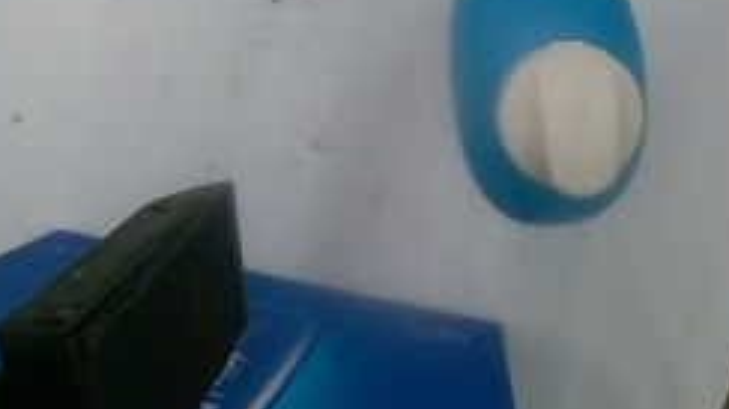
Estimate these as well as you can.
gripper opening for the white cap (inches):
1.3
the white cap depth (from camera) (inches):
5.6
